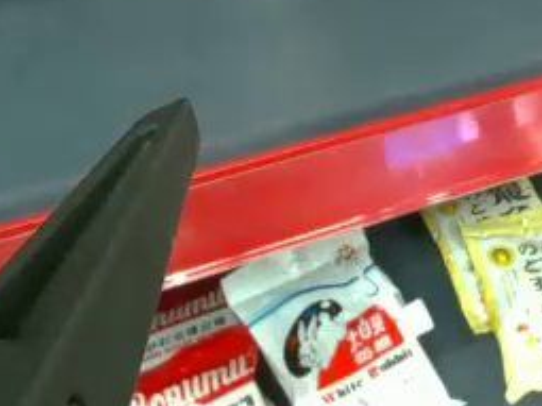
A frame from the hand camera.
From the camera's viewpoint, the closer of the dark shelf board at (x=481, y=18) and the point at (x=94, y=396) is the point at (x=94, y=396).
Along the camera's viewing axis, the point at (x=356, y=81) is 11.1in out.
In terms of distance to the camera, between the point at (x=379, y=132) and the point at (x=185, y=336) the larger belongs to the point at (x=185, y=336).
